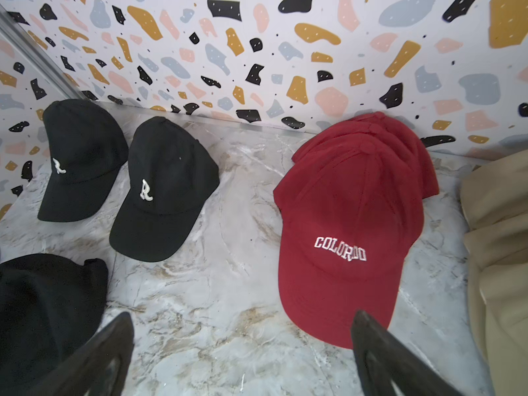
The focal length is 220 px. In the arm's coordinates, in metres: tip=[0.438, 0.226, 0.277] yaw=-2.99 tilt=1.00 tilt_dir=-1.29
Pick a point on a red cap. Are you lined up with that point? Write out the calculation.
Red cap: at (347, 197)
Spot straight below the gripper: (279, 332)
Offset right in the image ≈ 0.098 m
Offset up in the image ≈ 0.134 m
Image right, in the arm's axes = (cos(yaw), sin(yaw)) = (cos(-2.99), sin(-2.99)) = (-0.989, -0.151)
Image up, in the arm's axes = (-sin(yaw), cos(yaw)) = (0.151, -0.989)
Move = offset right * image right + offset up * image up = 0.098 * (-0.989, -0.151) + 0.134 * (0.151, -0.989) = (-0.077, -0.147) m
New position = tip + move = (0.438, 0.226) + (-0.077, -0.147) = (0.361, 0.079) m
Distance to move = sqrt((-0.077)^2 + (-0.147)^2) = 0.166 m
Lined up (within 0.02 m)? 0.166 >= 0.02, so no
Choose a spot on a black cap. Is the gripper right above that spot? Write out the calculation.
Black cap: at (174, 171)
Spot straight below the gripper: (279, 332)
Offset right in the image ≈ -0.158 m
Offset up in the image ≈ 0.219 m
Image right, in the arm's axes = (cos(yaw), sin(yaw)) = (cos(-2.99), sin(-2.99)) = (-0.989, -0.151)
Image up, in the arm's axes = (-sin(yaw), cos(yaw)) = (0.151, -0.989)
Move = offset right * image right + offset up * image up = -0.158 * (-0.989, -0.151) + 0.219 * (0.151, -0.989) = (0.189, -0.193) m
New position = tip + move = (0.438, 0.226) + (0.189, -0.193) = (0.627, 0.033) m
Distance to move = sqrt(0.189^2 + (-0.193)^2) = 0.270 m
Lined up (within 0.02 m)? 0.270 >= 0.02, so no
